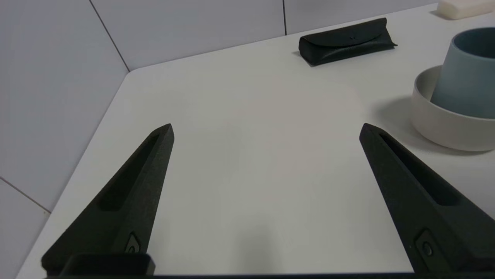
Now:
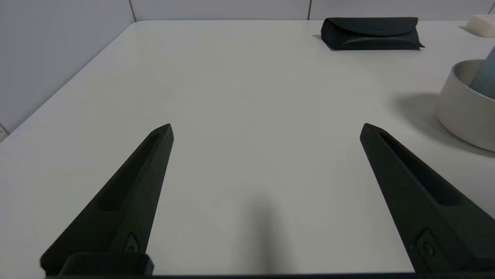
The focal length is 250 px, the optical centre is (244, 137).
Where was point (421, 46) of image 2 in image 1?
[395, 45]
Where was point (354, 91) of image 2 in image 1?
[335, 108]
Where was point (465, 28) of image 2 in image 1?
[435, 12]
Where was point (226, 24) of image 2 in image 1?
[212, 55]
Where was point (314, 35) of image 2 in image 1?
[293, 53]
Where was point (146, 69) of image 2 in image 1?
[149, 121]
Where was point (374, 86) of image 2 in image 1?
[353, 98]
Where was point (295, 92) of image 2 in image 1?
[283, 120]
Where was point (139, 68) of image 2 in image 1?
[142, 121]
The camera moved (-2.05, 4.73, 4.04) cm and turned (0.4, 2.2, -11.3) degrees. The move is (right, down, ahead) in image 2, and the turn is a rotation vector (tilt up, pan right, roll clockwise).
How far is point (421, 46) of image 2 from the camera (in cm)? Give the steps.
Same point in image 1: (395, 45)
Lens distortion: small
Corrected for the turn = (395, 45) rotated by (-0.4, -2.2, 11.3) degrees = (396, 79)
Parallax in y = 79 − 46 = 33 px
Pixels from centre = 79 − 137 = -58 px
Depth = (focal length × move down − pixels from centre × move ahead) / parallax = (250 × 4.73 − (-58) × 4.04) / 33 = (1182.5 − (-234.32)) / 33 = 1416.82 / 33 = 42.9 cm
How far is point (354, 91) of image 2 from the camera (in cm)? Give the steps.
Same point in image 1: (335, 108)
Lens distortion: small
Corrected for the turn = (335, 108) rotated by (-0.4, -2.2, 11.3) degrees = (328, 127)
Parallax in y = 127 − 91 = 36 px
Pixels from centre = 127 − 137 = -10 px
Depth = (focal length × move down − pixels from centre × move ahead) / parallax = (250 × 4.73 − (-10) × 4.04) / 36 = (1182.5 − (-40.4)) / 36 = 1222.9 / 36 = 34.0 cm
